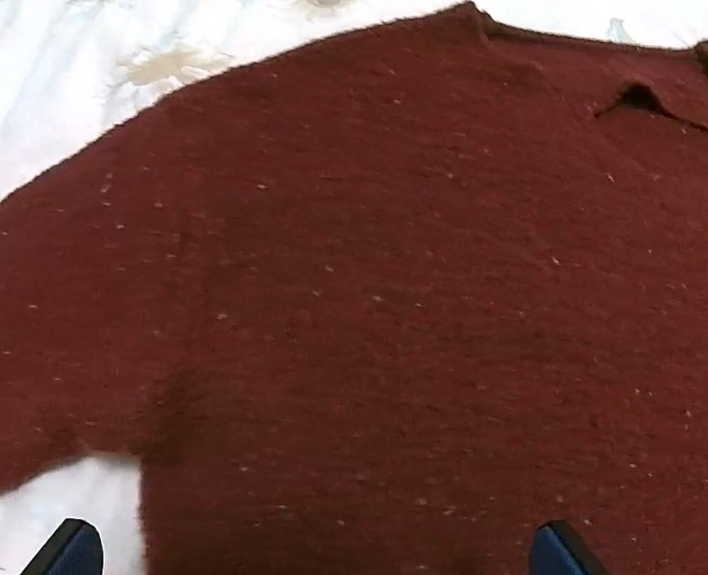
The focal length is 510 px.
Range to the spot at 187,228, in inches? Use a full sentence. The spot at 187,228 sits 7.8in from the camera.
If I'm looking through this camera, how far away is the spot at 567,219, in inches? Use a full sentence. The range from the camera to the spot at 567,219 is 7.6in.
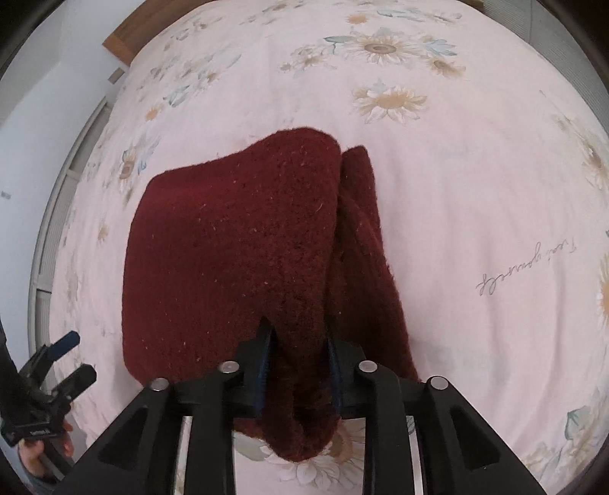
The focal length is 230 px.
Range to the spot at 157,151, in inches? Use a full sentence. The spot at 157,151 sits 13.9in from the camera.
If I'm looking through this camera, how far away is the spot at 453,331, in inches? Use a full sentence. The range from the camera to the spot at 453,331 is 5.7in.
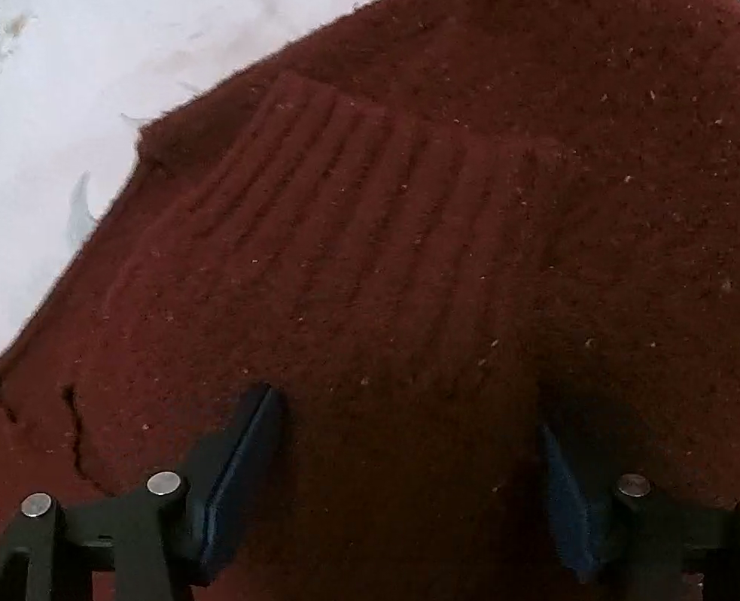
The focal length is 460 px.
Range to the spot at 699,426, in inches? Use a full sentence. The spot at 699,426 sits 3.2in from the camera.
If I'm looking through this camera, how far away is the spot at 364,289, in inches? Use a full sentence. The range from the camera to the spot at 364,289 is 3.9in.
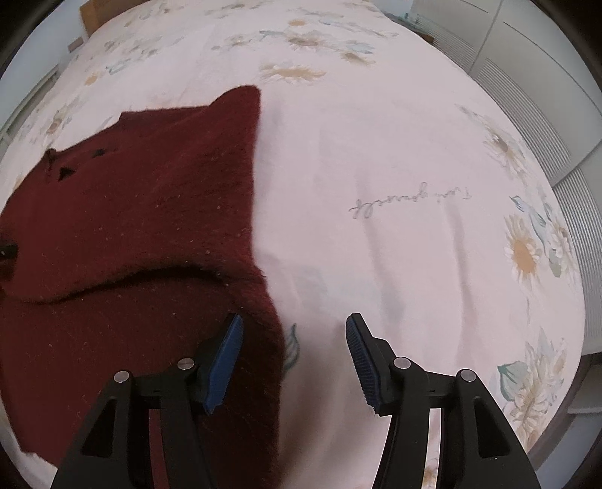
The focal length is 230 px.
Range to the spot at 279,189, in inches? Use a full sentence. The spot at 279,189 sits 6.7in from the camera.
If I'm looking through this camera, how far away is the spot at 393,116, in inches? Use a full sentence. The range from the camera to the spot at 393,116 is 8.0in.
